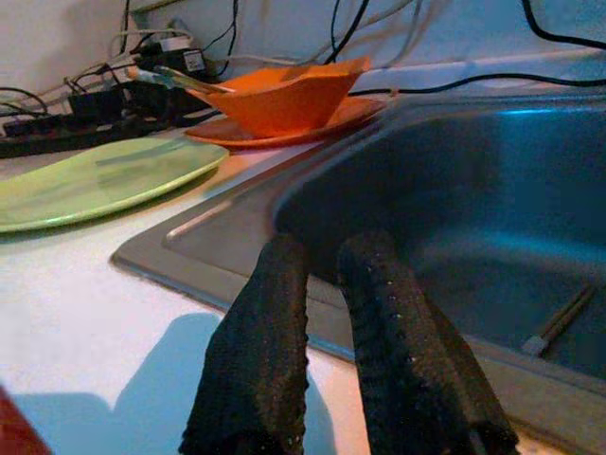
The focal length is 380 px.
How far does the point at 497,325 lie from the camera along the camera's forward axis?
35.2cm

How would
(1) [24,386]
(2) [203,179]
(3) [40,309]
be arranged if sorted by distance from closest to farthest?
(1) [24,386] → (3) [40,309] → (2) [203,179]

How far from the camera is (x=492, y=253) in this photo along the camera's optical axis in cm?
43.0

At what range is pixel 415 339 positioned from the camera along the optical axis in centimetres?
6.3

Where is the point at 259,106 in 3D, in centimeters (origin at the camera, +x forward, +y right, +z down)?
(35.8, -3.9, -11.0)

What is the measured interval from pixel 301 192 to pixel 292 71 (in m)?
0.259

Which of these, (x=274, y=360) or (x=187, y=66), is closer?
(x=274, y=360)

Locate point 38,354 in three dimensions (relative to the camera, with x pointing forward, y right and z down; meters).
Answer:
(0.150, -0.103, 0.051)

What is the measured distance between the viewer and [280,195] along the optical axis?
26.1cm

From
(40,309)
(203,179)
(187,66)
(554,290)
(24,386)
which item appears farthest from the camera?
(187,66)

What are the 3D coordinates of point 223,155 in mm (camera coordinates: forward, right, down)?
(314, -63, -56)

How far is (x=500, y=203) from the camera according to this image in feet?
1.397

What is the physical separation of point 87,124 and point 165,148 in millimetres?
237

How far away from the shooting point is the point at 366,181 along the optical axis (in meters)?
0.352

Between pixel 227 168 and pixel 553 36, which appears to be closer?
pixel 227 168

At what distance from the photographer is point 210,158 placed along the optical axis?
1.105 ft

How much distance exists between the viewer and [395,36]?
1.717ft

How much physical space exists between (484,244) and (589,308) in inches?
4.63

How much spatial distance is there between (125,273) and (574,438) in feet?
0.616

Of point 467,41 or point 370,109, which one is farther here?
point 467,41

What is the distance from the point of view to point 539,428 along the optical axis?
9.0 cm

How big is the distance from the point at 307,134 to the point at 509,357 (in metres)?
0.305

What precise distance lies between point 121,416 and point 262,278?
7.5 centimetres
